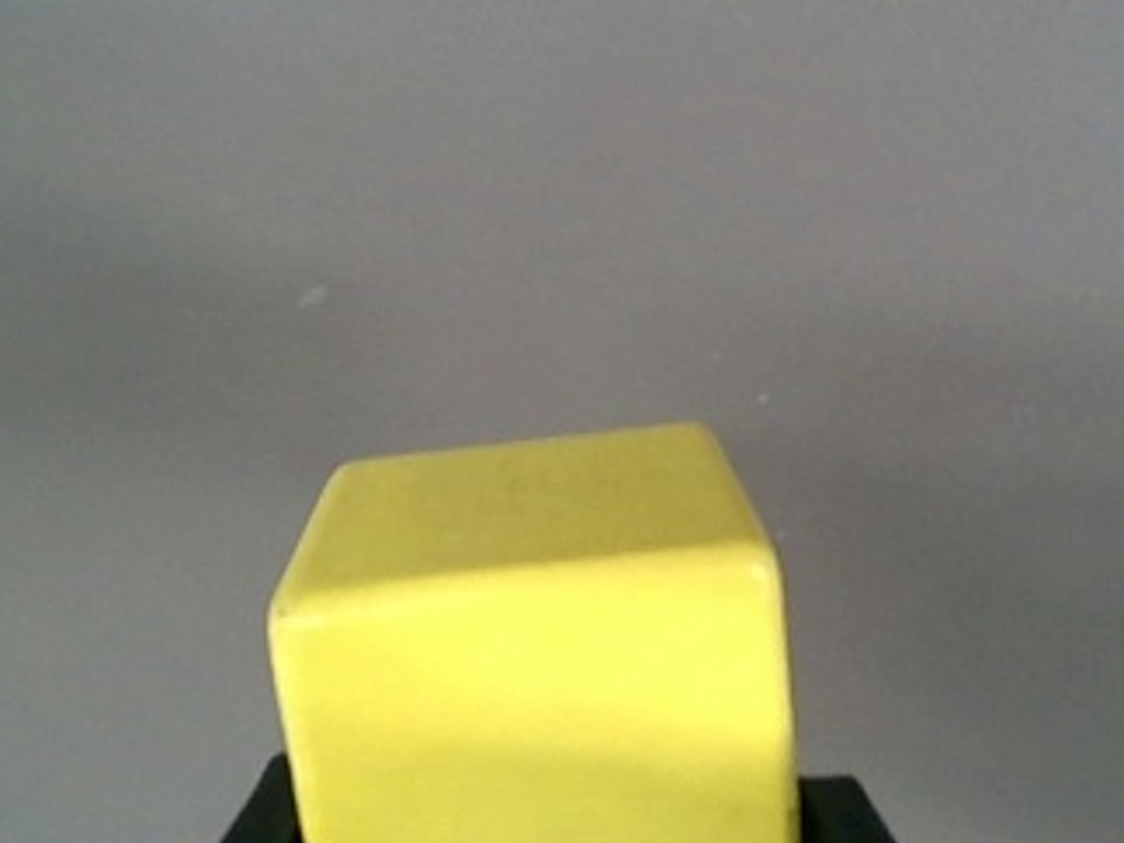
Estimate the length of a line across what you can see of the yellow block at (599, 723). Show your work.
Physical size ~ 4.8 cm
Edge pixels: (294, 759), (790, 702)
Size in the image = sqrt((790 - 294)**2 + (759 - 702)**2) = 499 px
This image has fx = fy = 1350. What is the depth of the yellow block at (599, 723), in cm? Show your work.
Distance from the camera = focal length * physical size / size in the image = 1350 * 4.8 / 499 = 13.0 cm
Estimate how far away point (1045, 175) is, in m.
0.304
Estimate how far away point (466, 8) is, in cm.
30.0
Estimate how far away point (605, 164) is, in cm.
30.8
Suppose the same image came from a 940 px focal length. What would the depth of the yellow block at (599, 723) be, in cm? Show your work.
Distance from the camera = focal length * physical size / size in the image = 940 * 4.8 / 499 = 9.0 cm
